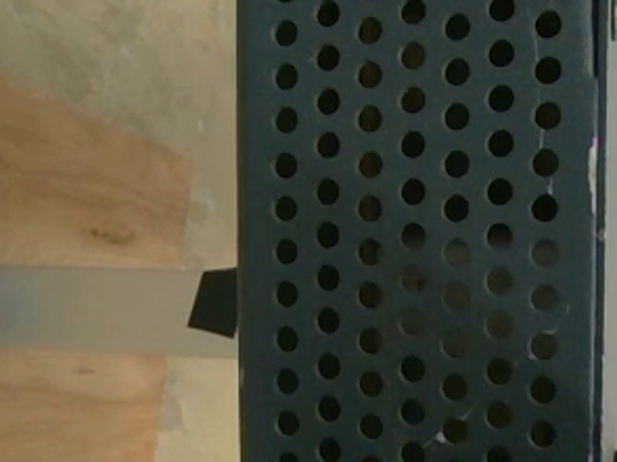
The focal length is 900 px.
What's the depth to the point at (x=38, y=253)? Roughly is fine.
The camera is 470 mm from the point at (x=38, y=253).
Along the viewing direction, how far away is the point at (x=316, y=304)? Roughly is fine.
103 mm, roughly.
How far back from the lens is the point at (x=341, y=343)? Roughly is fine.
Approximately 102 mm.
distance from camera to the point at (x=300, y=247)? Roughly is fine.
About 104 mm from the camera.
